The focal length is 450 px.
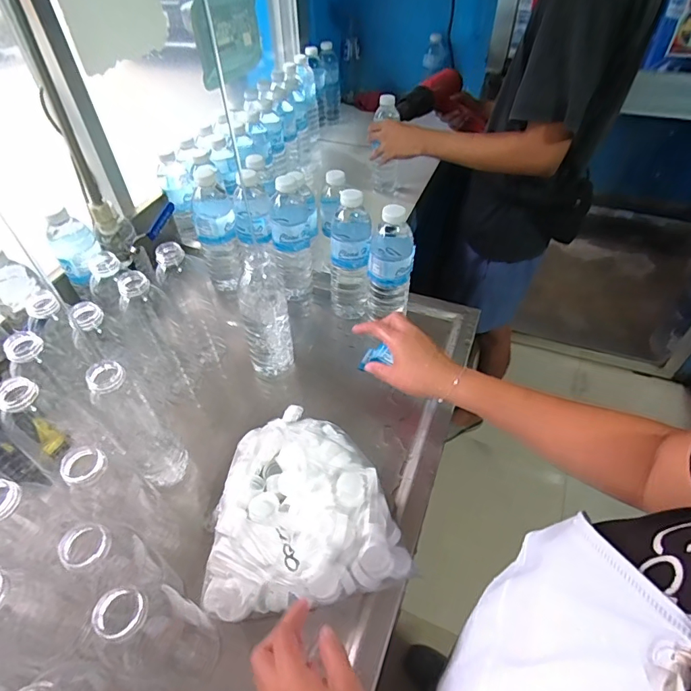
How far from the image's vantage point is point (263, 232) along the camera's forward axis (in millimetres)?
707

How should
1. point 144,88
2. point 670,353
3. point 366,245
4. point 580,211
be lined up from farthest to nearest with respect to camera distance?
1. point 670,353
2. point 580,211
3. point 144,88
4. point 366,245

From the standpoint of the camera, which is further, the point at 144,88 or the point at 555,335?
the point at 555,335

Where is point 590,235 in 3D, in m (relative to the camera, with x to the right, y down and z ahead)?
(1.238, -0.555, 2.265)

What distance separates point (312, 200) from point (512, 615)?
675 mm

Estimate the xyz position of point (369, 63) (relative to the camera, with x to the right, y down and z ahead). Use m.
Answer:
(0.072, -0.850, 1.347)

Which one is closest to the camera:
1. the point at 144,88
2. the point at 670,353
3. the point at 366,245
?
the point at 366,245

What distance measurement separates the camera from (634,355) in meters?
1.706

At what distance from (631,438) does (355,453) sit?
11.41 inches

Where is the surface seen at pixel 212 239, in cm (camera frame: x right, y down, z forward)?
(-21.1, -16.8, 71.2)

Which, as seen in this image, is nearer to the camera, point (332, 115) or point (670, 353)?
point (332, 115)

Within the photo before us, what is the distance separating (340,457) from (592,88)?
860 millimetres

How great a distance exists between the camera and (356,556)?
47.1cm

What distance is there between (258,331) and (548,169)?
604mm

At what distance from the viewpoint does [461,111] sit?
110.0cm

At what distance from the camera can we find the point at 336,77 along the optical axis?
124.7cm

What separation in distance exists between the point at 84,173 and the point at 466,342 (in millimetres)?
580

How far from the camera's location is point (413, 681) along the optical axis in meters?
1.117

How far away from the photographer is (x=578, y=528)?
284mm

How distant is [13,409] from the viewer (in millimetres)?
409

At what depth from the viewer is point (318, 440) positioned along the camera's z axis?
1.777 ft

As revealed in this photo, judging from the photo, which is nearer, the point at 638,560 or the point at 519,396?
the point at 638,560

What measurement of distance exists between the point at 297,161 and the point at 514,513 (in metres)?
1.244
